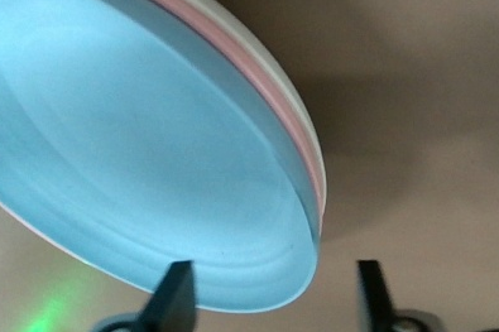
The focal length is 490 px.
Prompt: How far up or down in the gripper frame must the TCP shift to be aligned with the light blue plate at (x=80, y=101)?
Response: 5.2 cm up

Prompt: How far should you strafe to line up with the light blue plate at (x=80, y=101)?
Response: 9.7 cm to the left

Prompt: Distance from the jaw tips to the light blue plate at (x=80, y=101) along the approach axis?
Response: 7.4 cm

